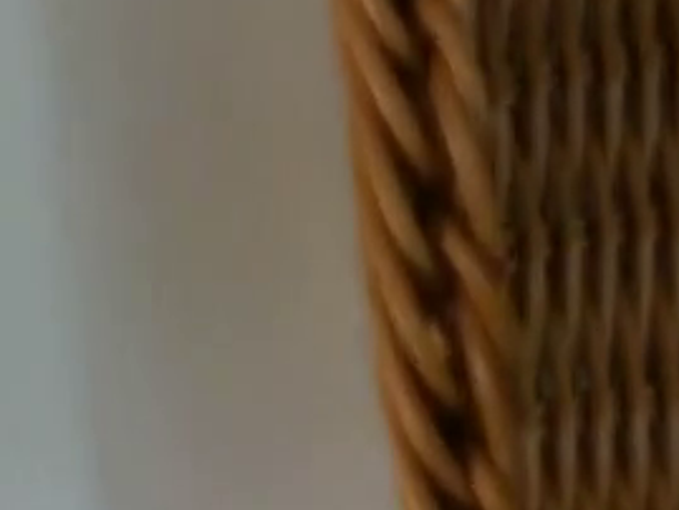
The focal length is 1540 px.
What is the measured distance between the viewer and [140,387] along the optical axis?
0.220 m

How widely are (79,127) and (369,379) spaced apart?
0.056m

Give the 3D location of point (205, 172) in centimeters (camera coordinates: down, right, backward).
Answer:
(-1.2, -1.9, -22.6)

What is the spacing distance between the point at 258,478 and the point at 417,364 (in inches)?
2.58

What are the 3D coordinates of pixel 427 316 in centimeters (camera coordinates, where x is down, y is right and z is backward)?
(0.7, 0.9, -16.6)

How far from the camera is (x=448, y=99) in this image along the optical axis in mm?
167

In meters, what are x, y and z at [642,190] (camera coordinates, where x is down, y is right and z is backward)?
(-0.009, 0.043, -0.227)

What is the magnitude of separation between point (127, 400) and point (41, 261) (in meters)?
0.023

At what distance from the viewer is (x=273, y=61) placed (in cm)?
23.0

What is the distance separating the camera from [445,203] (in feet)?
0.547

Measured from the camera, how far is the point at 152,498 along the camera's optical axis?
219 mm

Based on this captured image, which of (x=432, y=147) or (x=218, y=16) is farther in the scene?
(x=218, y=16)

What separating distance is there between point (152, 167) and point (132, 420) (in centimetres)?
3.7

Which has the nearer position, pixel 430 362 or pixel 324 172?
pixel 430 362

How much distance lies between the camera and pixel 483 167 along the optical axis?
0.169 m

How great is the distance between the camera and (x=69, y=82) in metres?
0.221

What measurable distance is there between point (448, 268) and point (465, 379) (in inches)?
0.47

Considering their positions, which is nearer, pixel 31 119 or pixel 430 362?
pixel 430 362

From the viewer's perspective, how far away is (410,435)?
166mm

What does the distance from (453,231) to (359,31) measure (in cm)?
2.4

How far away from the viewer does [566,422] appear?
0.222 m
